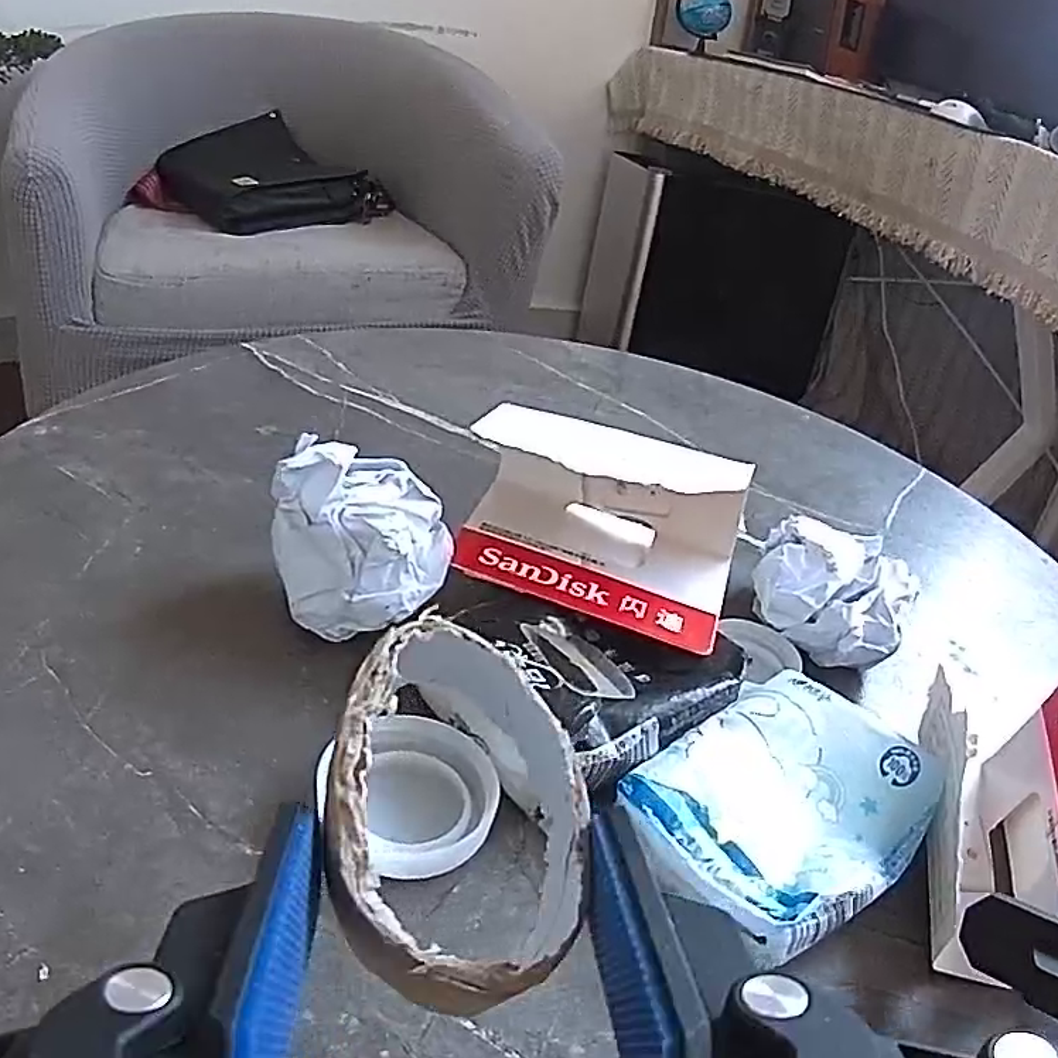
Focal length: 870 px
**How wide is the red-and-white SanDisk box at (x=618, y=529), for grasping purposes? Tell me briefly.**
51mm

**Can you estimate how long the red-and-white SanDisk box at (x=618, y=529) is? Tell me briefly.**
75mm end to end.

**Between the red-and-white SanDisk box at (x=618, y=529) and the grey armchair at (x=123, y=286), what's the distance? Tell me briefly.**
They're about 894mm apart.

